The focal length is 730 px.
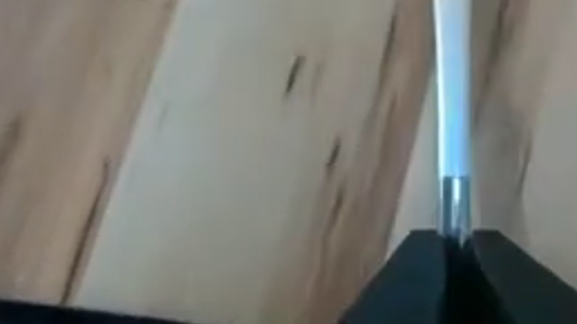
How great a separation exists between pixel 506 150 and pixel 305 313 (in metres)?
0.036

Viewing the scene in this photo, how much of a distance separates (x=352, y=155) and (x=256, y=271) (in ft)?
0.067

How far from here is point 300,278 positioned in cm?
9.9

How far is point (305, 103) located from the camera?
10.4 centimetres

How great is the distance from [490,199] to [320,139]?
25 mm

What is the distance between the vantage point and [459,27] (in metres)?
0.103

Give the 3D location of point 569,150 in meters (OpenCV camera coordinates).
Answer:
(0.040, -0.002, 0.097)

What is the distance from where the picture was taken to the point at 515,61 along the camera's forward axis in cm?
10.1

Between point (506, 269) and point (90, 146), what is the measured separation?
0.196ft

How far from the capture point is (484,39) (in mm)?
102

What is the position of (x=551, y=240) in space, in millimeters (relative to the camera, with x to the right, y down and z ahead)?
(36, 11, 96)

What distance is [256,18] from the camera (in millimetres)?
107

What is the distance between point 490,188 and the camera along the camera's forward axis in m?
0.099

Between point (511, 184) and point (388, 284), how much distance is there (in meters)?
0.026

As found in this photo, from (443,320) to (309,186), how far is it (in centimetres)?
3.2

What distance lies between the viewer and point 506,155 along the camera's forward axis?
0.099 meters

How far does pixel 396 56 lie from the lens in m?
0.103

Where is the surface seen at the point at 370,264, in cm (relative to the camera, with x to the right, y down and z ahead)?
(1.1, 1.4, 9.9)
